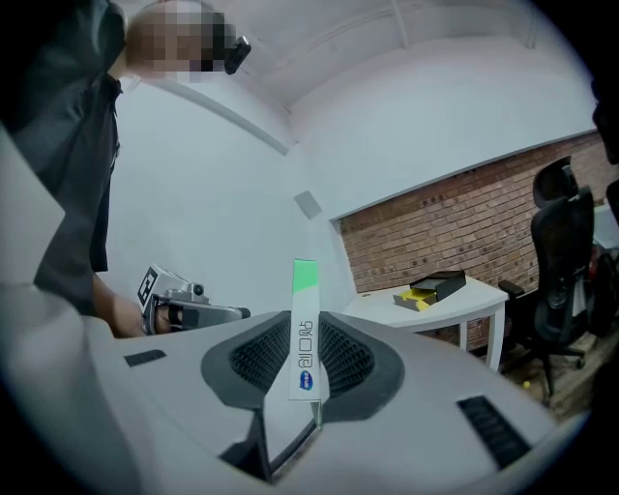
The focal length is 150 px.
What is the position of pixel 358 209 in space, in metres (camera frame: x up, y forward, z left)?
(0.252, 1.107, -0.407)

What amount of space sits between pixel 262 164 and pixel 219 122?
1.474 ft

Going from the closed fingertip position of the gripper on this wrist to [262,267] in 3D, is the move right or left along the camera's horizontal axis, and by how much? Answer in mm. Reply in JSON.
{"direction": "left", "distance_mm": 229}

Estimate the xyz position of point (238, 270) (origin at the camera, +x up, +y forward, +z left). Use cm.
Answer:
(-13.6, 63.5, 31.9)

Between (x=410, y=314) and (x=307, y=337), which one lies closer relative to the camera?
(x=307, y=337)

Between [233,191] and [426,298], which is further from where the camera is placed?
[233,191]

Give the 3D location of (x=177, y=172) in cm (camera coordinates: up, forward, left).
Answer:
(31.4, 50.1, 59.5)

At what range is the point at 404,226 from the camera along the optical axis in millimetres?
1013

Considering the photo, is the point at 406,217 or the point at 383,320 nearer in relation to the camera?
the point at 383,320

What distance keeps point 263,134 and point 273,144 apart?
0.133 m

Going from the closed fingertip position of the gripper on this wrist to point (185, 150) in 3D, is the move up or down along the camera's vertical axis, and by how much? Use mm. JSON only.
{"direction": "up", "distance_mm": 518}

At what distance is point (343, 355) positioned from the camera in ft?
0.234

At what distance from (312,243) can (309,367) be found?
1.121 metres

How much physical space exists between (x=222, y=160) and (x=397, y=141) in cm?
126.1

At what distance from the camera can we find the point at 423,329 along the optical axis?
1.456ft

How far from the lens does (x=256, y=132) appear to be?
3.331ft

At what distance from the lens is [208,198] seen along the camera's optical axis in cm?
60.9

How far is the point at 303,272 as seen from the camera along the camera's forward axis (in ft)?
0.391

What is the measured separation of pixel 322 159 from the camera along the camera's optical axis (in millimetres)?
1254

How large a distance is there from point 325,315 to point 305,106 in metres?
2.200

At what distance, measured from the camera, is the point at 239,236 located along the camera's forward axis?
692mm

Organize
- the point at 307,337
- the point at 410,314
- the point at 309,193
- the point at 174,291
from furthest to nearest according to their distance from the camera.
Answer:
the point at 309,193
the point at 410,314
the point at 174,291
the point at 307,337

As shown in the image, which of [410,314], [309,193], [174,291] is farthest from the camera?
[309,193]

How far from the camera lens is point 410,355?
0.044 meters

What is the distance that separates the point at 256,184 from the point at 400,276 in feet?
4.083

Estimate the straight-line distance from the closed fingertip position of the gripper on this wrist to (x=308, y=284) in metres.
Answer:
0.021

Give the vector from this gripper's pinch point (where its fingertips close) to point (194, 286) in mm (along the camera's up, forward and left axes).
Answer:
(-20, 86, 171)
